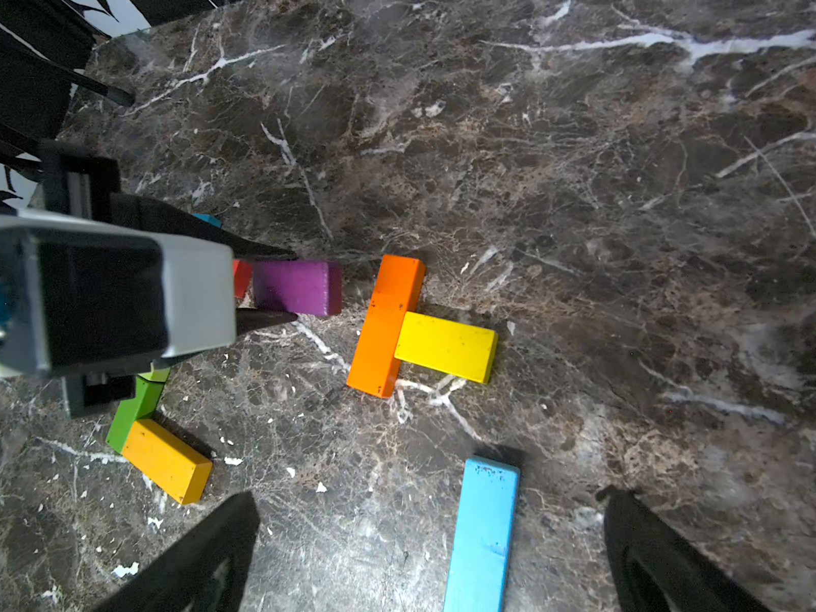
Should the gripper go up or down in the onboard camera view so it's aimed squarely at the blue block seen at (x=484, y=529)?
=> Down.
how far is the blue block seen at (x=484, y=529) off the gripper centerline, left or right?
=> 3.1 cm to the right.
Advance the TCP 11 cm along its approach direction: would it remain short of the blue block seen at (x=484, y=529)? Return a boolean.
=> False
